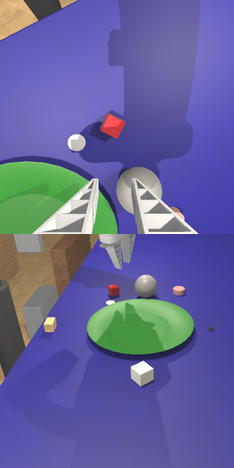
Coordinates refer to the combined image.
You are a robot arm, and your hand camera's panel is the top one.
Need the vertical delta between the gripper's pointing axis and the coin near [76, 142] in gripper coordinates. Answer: 1.0 centimeters up
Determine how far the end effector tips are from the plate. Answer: 16.0 centimeters
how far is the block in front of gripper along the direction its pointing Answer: 7.0 centimeters
